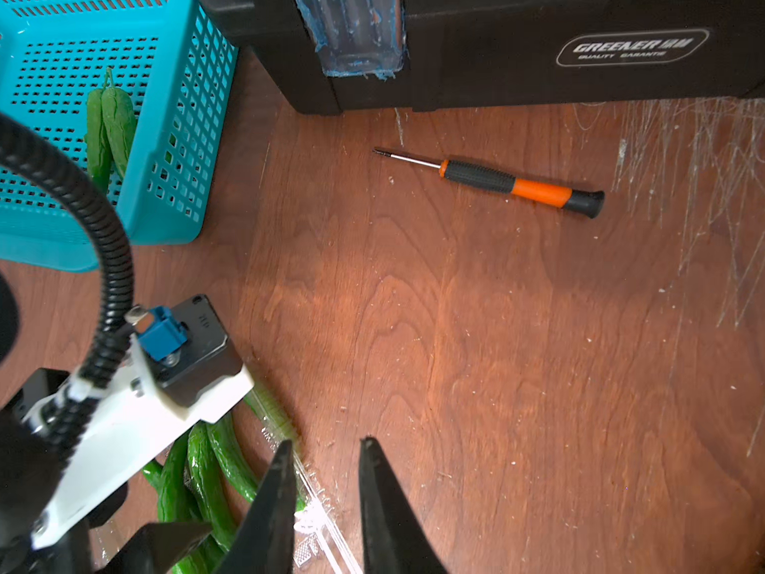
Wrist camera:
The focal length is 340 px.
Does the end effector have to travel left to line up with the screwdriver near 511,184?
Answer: No.
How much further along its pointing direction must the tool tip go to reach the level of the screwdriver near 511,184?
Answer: 154 millimeters.
